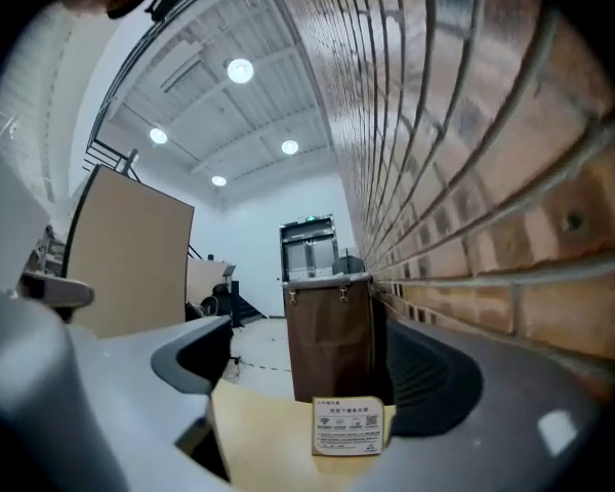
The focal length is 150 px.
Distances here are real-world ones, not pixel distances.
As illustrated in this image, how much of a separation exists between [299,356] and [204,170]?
23.424ft

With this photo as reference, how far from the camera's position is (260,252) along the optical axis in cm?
525.6

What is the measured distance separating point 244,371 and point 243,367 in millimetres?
124

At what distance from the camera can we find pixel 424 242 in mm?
262

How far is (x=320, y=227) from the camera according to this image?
193.24 inches

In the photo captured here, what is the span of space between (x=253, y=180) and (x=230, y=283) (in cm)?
430.9

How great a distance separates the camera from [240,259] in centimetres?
542.1

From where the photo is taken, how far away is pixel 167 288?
3.034 feet

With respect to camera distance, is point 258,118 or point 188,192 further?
point 188,192

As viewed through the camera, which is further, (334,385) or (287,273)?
(287,273)

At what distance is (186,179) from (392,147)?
268.90 inches

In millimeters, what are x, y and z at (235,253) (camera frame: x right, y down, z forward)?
(-2740, 295, 5530)

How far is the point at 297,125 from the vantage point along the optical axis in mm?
4231

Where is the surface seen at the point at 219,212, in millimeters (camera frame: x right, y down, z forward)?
(-3832, -1454, 6133)

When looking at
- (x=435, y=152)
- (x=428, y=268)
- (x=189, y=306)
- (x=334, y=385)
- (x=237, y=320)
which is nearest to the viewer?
(x=435, y=152)

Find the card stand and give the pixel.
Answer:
(350, 427)

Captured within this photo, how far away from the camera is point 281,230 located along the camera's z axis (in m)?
5.255

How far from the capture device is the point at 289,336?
0.654 m
